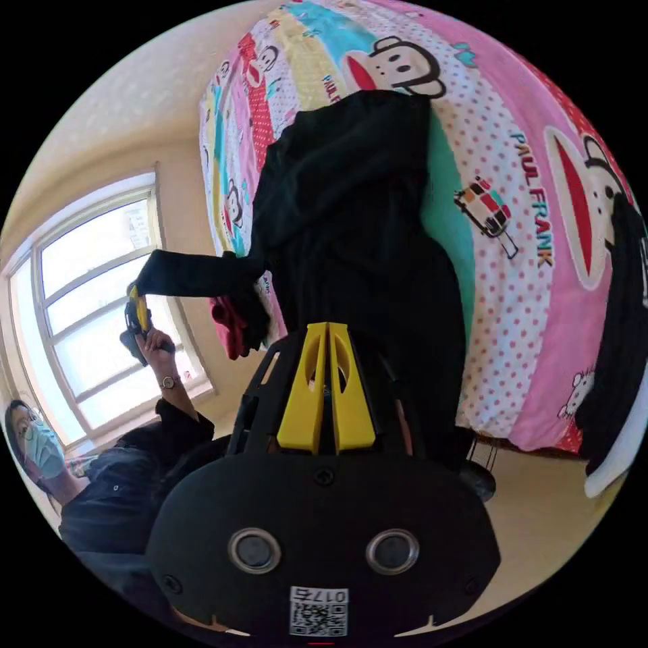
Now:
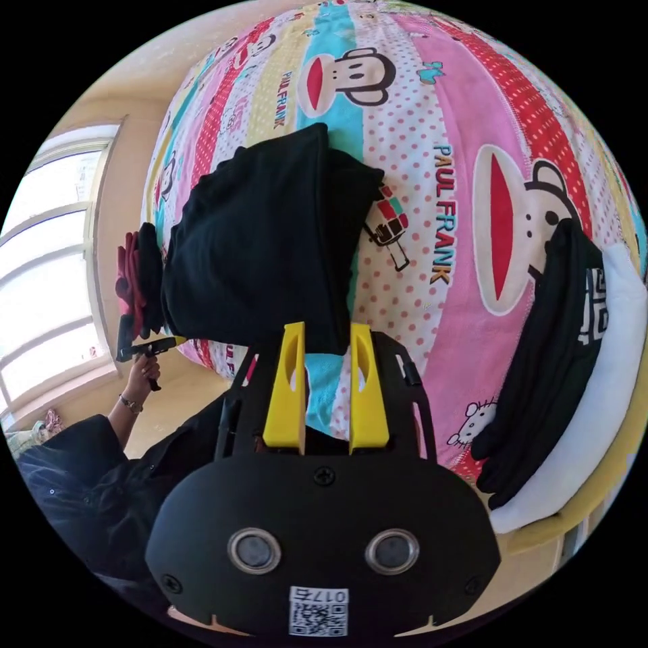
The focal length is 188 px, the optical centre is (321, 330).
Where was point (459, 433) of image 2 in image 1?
[567, 404]
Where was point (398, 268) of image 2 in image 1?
[510, 257]
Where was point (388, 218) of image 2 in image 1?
[493, 210]
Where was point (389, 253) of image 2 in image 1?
[501, 243]
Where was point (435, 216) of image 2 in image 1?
[530, 204]
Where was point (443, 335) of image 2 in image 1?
[552, 314]
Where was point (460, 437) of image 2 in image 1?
[567, 408]
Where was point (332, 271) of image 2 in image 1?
moved
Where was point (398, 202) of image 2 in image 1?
[497, 194]
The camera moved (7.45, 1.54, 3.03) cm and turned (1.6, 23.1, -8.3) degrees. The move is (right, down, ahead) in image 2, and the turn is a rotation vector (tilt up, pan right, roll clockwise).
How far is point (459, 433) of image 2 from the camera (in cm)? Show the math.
Match in image 1: (567, 404)
Lens distortion: too large to triangulate
Depth ≈ 19.1 cm
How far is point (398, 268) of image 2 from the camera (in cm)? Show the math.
Match in image 1: (510, 257)
Lens distortion: too large to triangulate
Depth ≈ 19.8 cm
